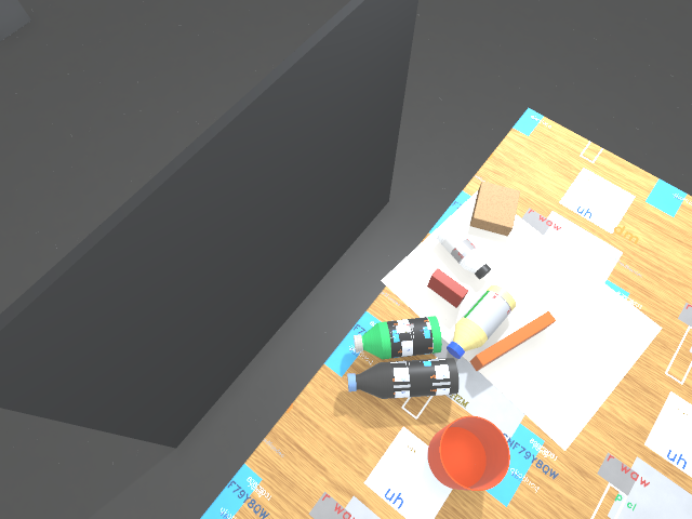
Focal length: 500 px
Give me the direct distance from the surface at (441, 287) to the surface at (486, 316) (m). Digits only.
0.095
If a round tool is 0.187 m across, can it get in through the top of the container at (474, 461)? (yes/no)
no
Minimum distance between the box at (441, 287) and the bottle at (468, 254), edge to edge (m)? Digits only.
0.048
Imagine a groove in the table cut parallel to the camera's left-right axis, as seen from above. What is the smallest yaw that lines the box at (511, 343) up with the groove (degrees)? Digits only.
30
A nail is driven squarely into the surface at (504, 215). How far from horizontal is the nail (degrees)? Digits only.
90
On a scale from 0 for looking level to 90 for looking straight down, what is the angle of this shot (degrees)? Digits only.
65
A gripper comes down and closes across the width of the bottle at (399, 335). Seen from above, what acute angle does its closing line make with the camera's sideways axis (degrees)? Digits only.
83
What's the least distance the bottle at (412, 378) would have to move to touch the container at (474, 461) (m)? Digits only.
0.048
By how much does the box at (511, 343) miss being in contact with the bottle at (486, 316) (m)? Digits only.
0.009
